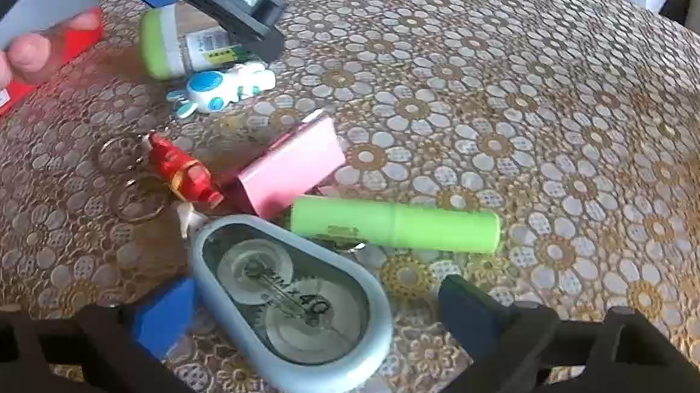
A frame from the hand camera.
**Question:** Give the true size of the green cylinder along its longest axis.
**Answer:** Approx. 81 mm

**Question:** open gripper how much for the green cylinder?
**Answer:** Approx. 17 mm

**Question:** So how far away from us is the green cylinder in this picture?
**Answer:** Approx. 164 mm

